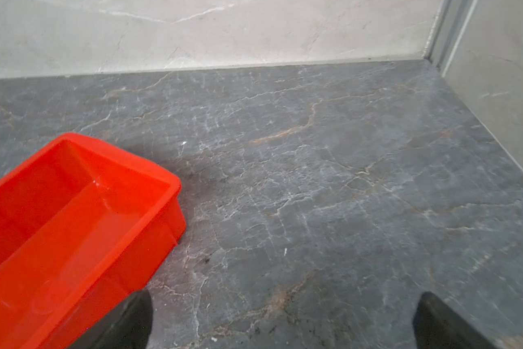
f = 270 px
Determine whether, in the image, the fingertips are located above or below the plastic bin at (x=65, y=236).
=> below
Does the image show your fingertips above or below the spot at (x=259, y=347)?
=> above
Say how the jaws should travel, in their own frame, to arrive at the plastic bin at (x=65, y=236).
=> left 0.195 m, down 0.089 m and forward 0.123 m
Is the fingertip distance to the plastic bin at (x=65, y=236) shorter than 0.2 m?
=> no
